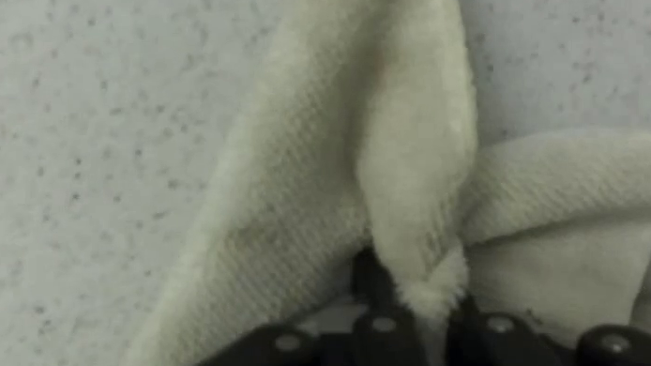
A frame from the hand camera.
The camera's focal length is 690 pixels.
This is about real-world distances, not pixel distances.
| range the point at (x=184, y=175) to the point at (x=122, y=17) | 4.0cm |
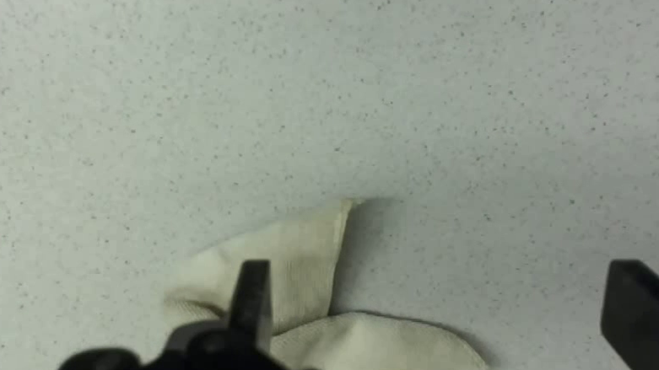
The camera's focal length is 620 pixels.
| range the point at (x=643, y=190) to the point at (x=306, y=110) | 20.2cm |
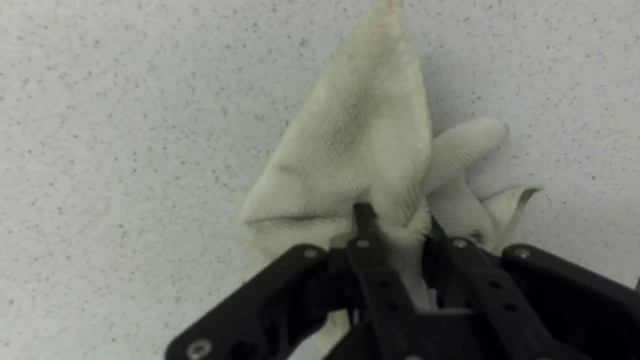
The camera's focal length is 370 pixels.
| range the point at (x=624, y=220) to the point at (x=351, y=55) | 21.7cm |
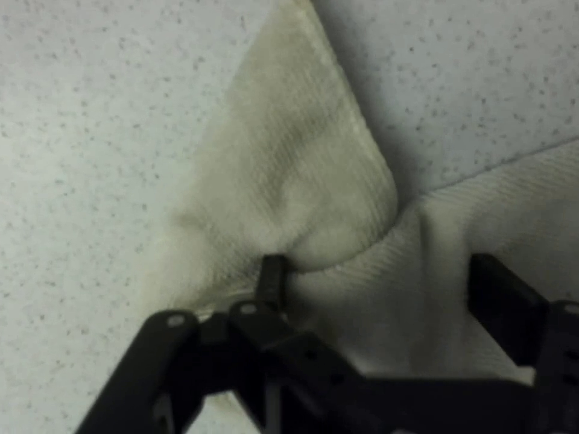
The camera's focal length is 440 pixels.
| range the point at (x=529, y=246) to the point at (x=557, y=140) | 3.8cm |
